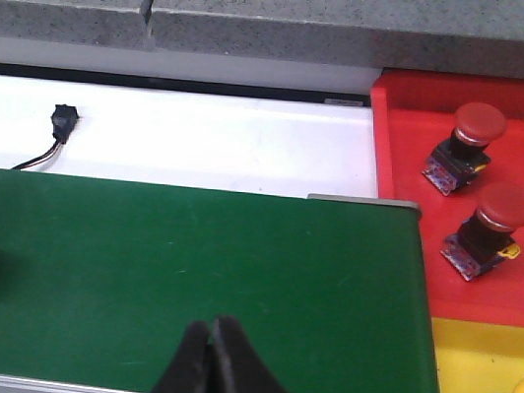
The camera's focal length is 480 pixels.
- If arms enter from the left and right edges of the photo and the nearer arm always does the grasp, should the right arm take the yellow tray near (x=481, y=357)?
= yes
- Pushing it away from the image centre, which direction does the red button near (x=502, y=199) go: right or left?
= right
